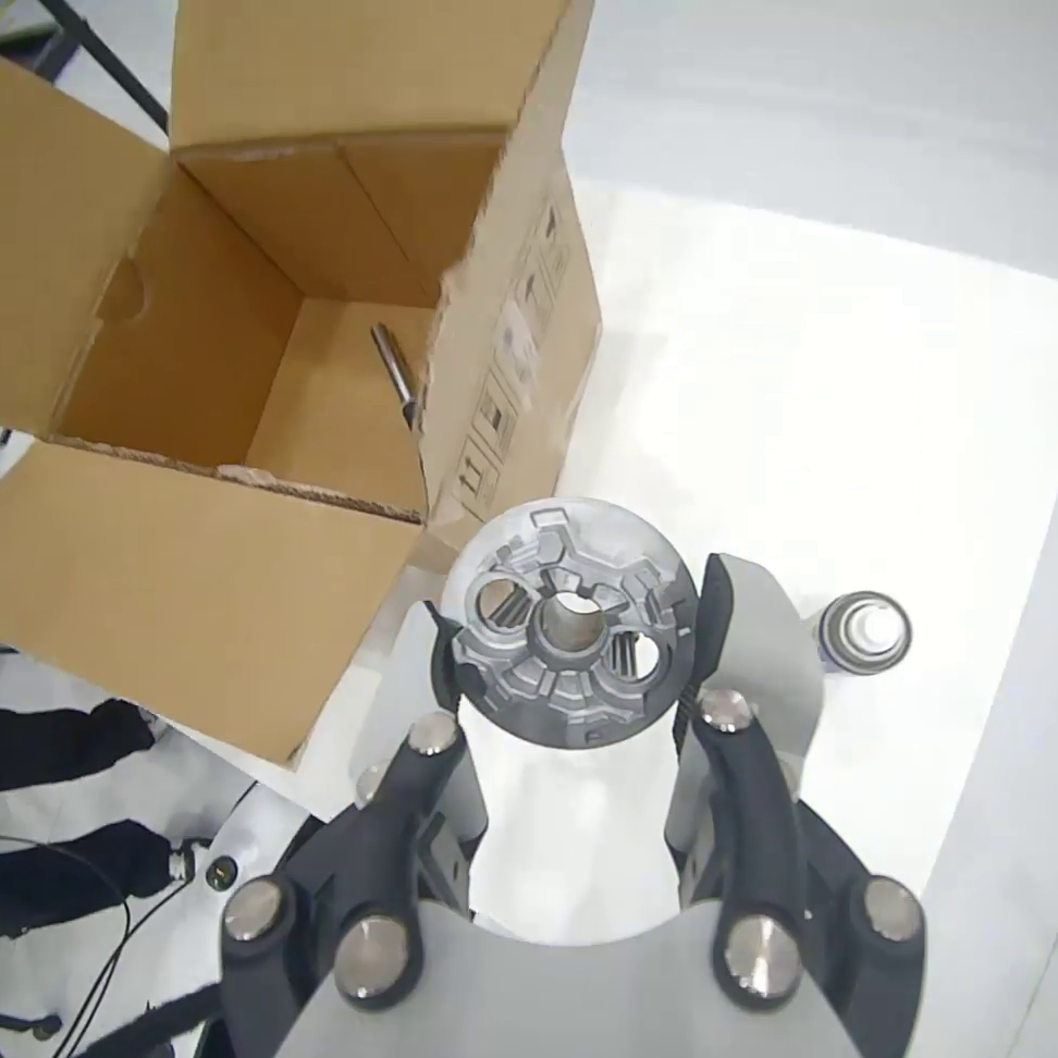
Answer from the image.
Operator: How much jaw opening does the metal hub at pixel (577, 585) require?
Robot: Around 0.053 meters, I'd say.
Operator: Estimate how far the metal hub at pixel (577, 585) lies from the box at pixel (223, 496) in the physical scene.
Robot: About 0.258 meters, straight-line.
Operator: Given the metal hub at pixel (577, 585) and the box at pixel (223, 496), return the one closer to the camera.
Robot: It looks like the metal hub is nearer.
